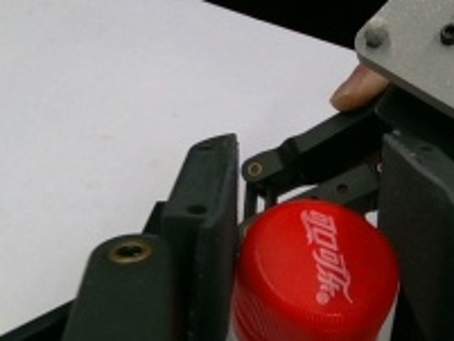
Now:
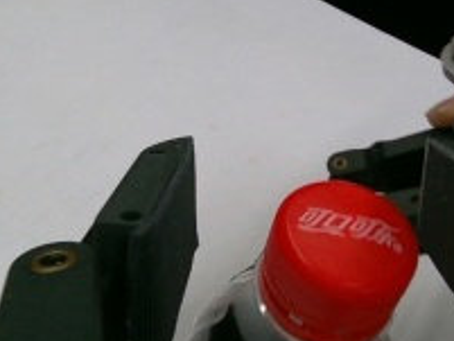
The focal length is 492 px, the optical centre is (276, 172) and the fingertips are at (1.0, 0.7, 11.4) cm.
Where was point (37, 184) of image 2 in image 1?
out of view
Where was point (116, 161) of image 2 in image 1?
[9, 191]
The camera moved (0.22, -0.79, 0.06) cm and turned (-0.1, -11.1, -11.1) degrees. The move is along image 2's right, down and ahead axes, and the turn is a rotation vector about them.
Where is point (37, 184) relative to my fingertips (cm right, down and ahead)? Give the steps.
In image 1: out of view, so can't triangulate
Depth by eye ≈ 30.5 cm
Right of the camera = (x − centre x) × depth / focal length = (37 − 276) × 30.5 / 492 = -14.8 cm
Down from the camera = (y − centre y) × depth / focal length = (184 − 172) × 30.5 / 492 = 0.7 cm
Offset = (right, down, depth) − fingertips = (-14.8, 0.7, 30.5) − (1.0, 0.7, 11.4) = (-15.8, 0.0, 19.1) cm
Between the fingers? no
